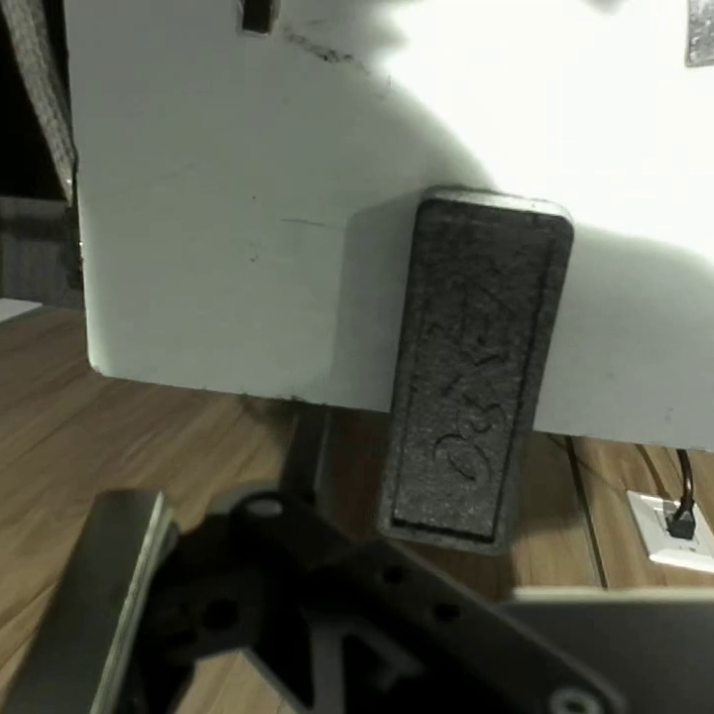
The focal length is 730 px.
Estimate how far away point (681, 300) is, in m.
0.259
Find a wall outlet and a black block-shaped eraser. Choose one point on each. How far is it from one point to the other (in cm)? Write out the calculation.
Wall outlet: at (678, 535), depth ~ 81.4 cm
Black block-shaped eraser: at (477, 367), depth ~ 23.7 cm
Gap in the image plane ~ 34.6 cm
Depth gap = 81.4 - 23.7 = 57.7 cm
Total distance = sqrt(gap in the image plane**2 + depth gap**2) = sqrt(34.6**2 + 57.7**2) = 67.3 cm
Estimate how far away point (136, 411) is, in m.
0.932
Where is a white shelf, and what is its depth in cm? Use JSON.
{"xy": [215, 257], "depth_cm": 27.9}
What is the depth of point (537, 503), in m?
0.847
